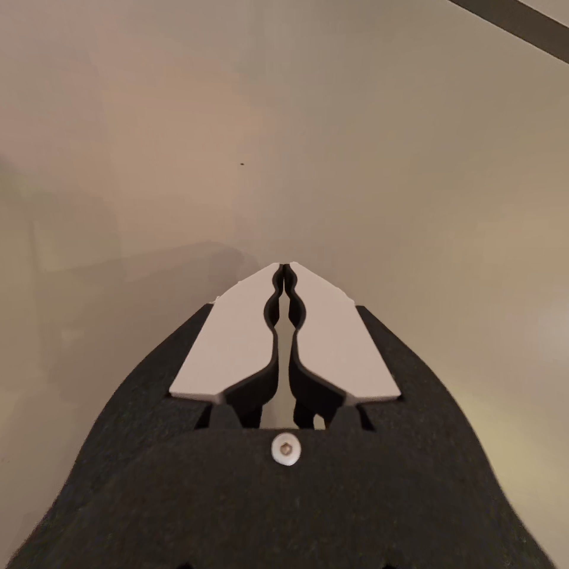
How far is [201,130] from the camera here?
188 mm

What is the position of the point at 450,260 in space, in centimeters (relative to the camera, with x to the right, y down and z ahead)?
(13.6, -2.0, 19.6)

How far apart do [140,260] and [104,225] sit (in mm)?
35

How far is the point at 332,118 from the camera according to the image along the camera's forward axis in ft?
0.670

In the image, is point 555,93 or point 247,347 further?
point 555,93

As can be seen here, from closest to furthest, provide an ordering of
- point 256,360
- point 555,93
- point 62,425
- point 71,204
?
point 256,360
point 62,425
point 71,204
point 555,93

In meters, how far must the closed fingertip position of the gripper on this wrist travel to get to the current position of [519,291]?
0.204

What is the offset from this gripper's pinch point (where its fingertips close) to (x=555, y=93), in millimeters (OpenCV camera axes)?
(270, -181, 96)

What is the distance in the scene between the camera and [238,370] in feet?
0.226

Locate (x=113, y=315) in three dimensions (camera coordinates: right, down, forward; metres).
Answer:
(-0.115, 0.021, 0.160)

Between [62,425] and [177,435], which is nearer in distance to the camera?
[177,435]

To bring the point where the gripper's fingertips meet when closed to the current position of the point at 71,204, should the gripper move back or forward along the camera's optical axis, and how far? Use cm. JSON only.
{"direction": "forward", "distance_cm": 2.4}

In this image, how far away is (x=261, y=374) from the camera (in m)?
0.068

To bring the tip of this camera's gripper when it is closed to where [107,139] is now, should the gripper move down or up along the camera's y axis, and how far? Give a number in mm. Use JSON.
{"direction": "up", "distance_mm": 97}

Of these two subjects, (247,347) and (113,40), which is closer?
(247,347)

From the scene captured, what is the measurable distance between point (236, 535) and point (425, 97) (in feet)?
1.018

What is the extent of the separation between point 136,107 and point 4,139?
0.300 feet

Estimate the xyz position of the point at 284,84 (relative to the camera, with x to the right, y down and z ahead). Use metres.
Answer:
(0.000, -0.170, 0.203)

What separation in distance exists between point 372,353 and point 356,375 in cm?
1.0

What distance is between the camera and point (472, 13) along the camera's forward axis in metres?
0.242

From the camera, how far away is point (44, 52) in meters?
0.181

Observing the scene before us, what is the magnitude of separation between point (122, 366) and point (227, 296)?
0.111 metres

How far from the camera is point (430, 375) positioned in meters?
0.069

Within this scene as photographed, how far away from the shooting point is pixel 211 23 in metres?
0.204

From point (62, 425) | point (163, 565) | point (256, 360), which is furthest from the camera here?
point (62, 425)

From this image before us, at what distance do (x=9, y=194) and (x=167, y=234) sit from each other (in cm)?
10.6

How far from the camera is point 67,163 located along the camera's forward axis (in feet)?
0.561
